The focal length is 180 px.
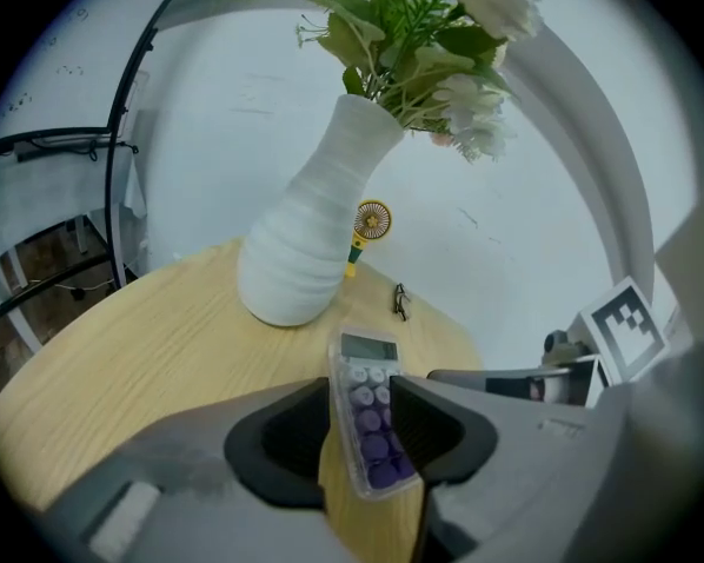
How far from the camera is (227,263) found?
0.624 feet

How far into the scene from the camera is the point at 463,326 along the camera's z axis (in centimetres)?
48.0

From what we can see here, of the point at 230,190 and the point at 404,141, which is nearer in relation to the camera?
the point at 404,141

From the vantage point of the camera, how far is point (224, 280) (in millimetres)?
167

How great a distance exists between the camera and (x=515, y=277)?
397 mm

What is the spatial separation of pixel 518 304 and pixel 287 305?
641 millimetres

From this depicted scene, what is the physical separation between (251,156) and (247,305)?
1.393 ft

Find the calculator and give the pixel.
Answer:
[371, 423]

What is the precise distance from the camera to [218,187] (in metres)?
0.40

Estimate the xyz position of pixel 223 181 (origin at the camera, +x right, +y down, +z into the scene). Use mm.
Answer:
(-352, -274, 389)

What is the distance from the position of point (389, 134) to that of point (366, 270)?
1.043 feet

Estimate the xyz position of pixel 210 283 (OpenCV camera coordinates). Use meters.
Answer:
(-0.146, 0.001, 0.155)

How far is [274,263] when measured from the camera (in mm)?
121

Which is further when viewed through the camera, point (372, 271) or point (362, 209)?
point (372, 271)

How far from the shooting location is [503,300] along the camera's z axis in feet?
1.41

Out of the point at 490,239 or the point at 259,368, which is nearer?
the point at 259,368

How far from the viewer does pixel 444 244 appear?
15.69 inches

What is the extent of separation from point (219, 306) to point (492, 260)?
0.56m
